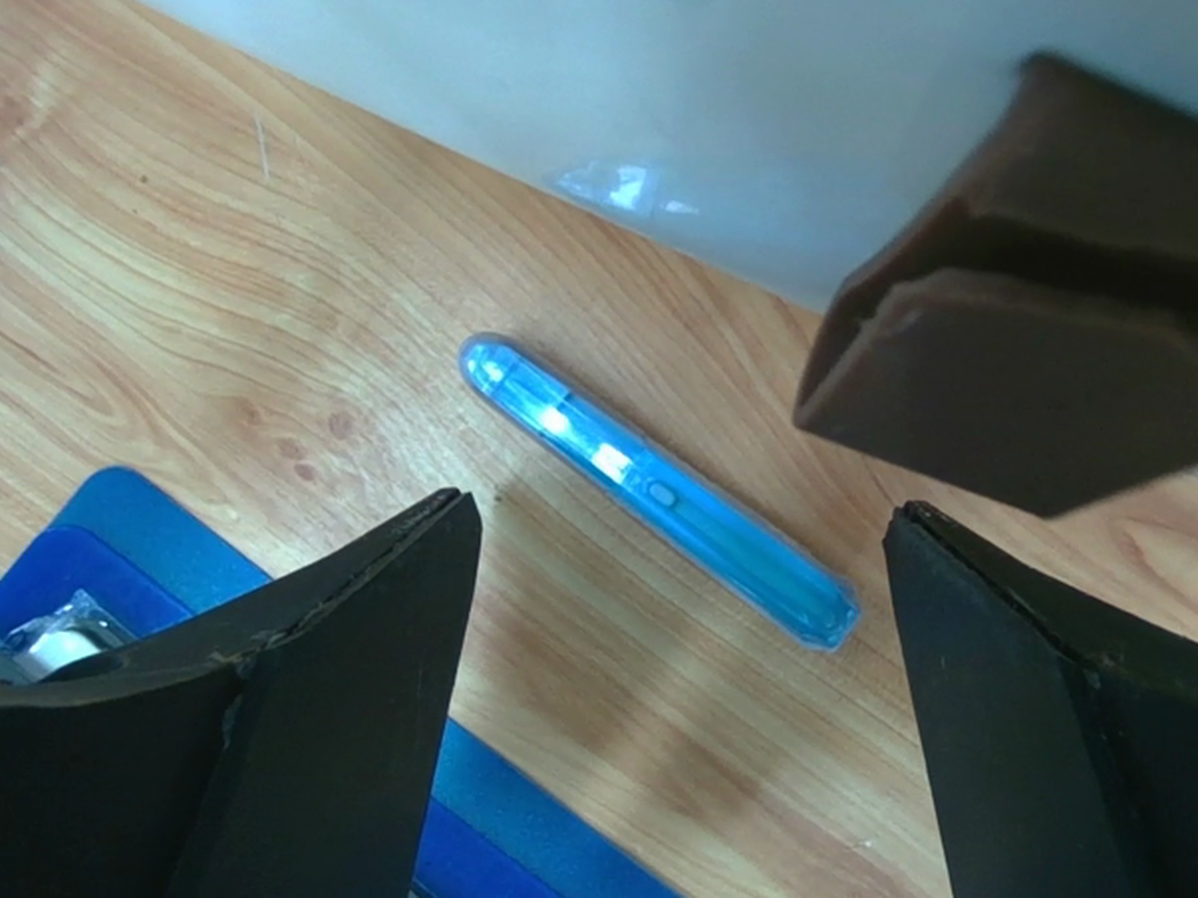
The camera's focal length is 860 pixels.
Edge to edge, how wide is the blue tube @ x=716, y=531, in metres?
approximately 0.012 m
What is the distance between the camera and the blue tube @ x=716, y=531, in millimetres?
approximately 154 mm
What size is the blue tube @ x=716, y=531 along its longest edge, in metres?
approximately 0.090 m
